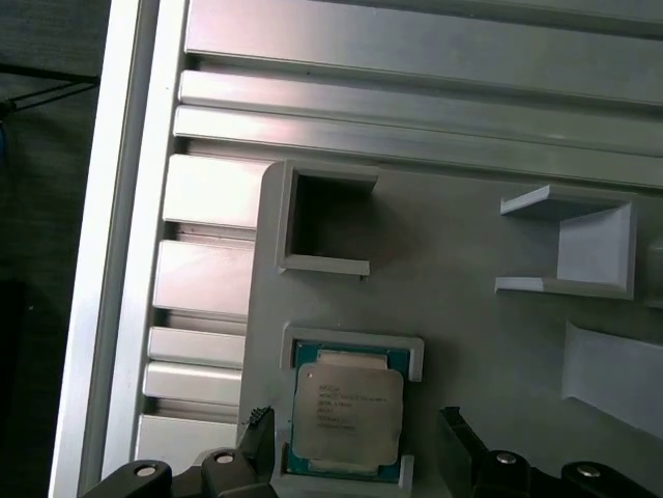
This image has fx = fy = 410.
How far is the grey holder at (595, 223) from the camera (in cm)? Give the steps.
Physical span ≈ 3.7 cm
Edges: (564, 292), (571, 188)
Span in the image = √((571 − 564)² + (292 − 188)²) = 104 px
Depth = focal length × physical span / span in the image = 410 × 3.7 / 104 = 14.6 cm
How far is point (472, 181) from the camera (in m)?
0.184
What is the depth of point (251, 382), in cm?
17.9
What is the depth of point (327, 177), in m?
0.147
